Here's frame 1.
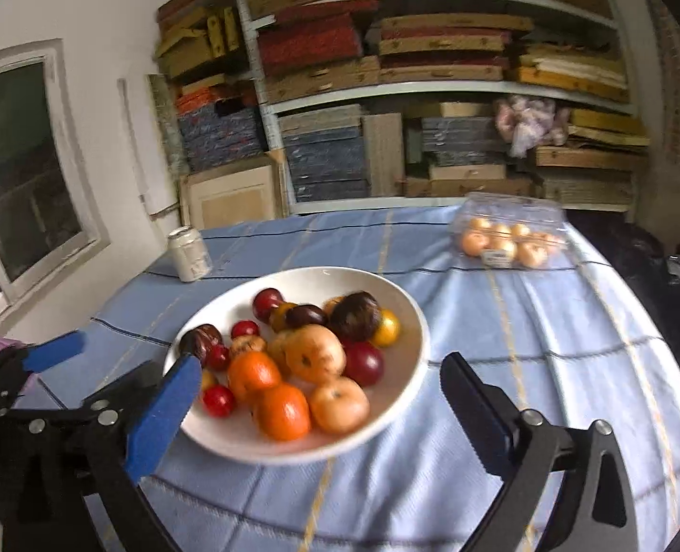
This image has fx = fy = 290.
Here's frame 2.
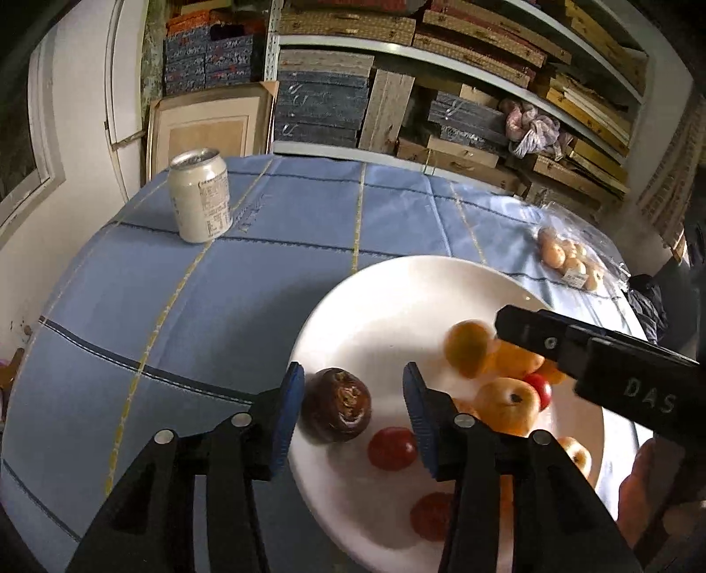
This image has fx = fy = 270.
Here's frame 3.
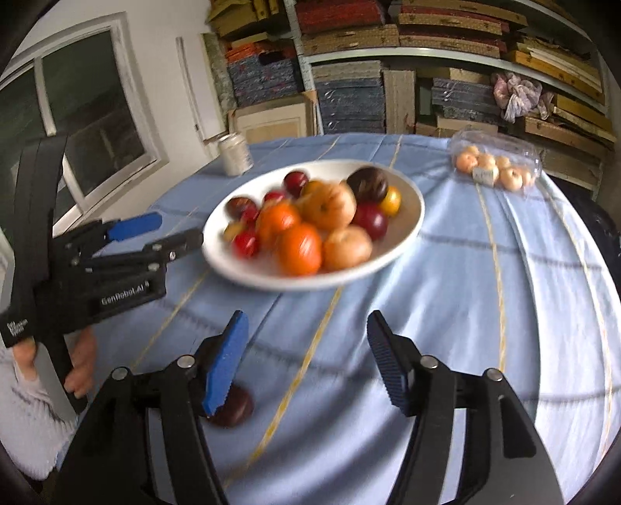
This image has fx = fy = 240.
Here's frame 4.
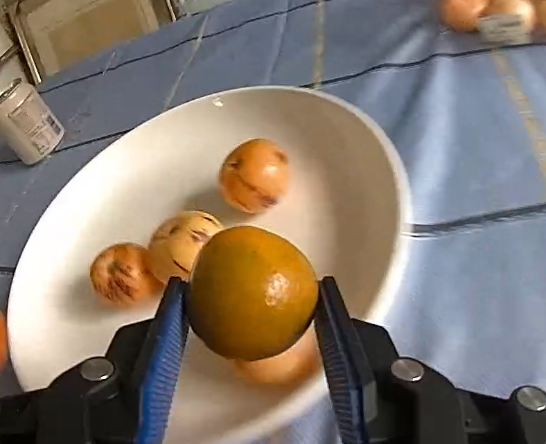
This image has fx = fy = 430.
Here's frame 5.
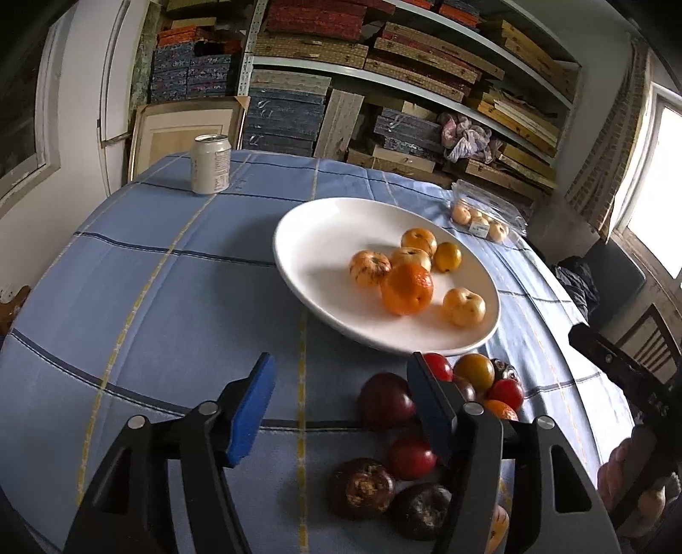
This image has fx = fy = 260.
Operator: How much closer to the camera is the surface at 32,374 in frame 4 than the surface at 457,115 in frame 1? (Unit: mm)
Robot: 870
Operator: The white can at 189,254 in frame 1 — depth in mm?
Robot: 449
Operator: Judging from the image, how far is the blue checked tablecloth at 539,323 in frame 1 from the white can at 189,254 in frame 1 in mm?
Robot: 517
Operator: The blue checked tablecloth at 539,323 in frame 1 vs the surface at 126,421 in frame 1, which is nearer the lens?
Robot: surface at 126,421 in frame 1
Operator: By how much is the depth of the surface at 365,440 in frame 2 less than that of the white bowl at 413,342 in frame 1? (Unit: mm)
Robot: 98
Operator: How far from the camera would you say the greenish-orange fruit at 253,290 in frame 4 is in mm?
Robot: 104
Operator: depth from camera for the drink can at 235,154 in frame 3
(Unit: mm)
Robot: 461
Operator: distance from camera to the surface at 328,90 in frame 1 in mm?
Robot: 1092
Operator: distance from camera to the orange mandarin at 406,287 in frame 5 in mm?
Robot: 215
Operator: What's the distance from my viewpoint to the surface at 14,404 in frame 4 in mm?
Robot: 68
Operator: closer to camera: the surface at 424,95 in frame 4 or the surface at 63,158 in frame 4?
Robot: surface at 424,95 in frame 4
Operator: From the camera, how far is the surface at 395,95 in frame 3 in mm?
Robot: 1005
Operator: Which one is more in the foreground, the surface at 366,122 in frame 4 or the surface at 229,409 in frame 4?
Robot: surface at 229,409 in frame 4
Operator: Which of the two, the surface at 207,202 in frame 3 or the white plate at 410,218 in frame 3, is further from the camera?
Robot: surface at 207,202 in frame 3
